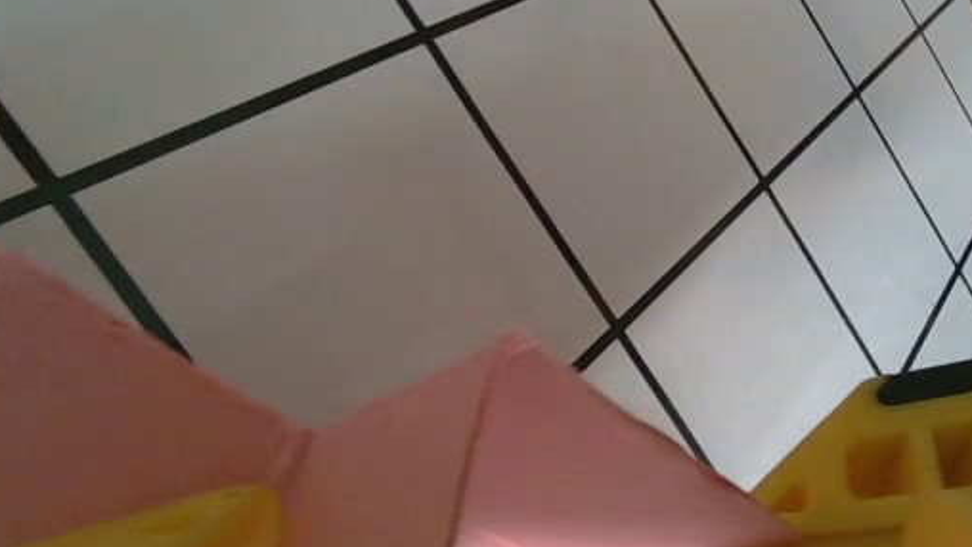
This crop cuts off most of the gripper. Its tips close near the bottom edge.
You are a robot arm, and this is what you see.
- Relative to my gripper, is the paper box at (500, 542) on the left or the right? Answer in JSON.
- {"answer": "left"}
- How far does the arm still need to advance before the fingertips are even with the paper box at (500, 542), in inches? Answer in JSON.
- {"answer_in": 0.6}
